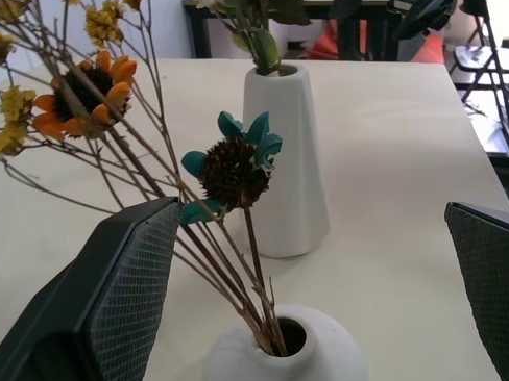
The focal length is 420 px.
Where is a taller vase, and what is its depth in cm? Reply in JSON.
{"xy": [291, 219], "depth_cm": 32.1}
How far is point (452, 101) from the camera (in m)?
0.605
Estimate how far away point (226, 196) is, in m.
0.155
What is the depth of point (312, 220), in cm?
32.7
